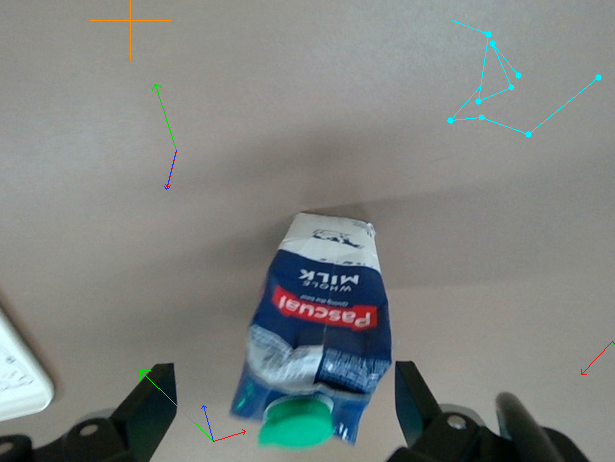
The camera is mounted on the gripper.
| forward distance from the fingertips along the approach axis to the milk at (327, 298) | 4.0 centimetres |
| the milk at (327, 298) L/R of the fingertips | right |
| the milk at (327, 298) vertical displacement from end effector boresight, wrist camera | up by 1.9 centimetres |
